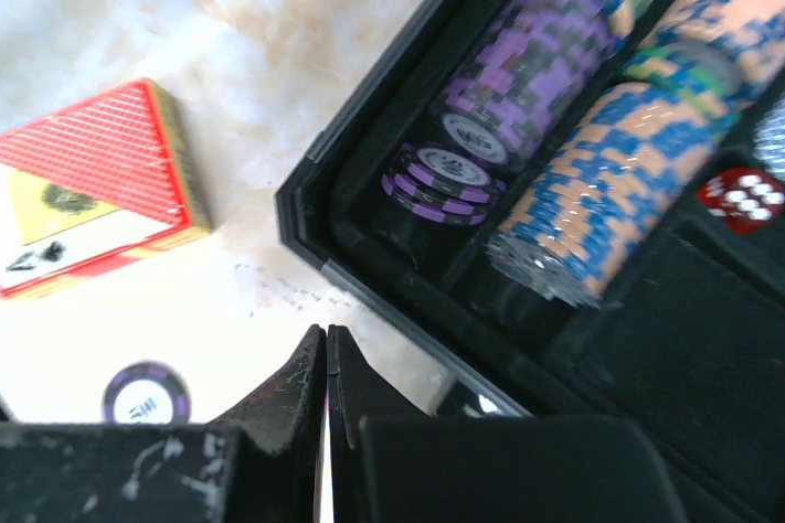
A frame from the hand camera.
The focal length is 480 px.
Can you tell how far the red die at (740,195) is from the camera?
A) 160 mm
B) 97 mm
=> A) 160 mm
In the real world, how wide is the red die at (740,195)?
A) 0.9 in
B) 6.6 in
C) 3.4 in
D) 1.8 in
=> A) 0.9 in
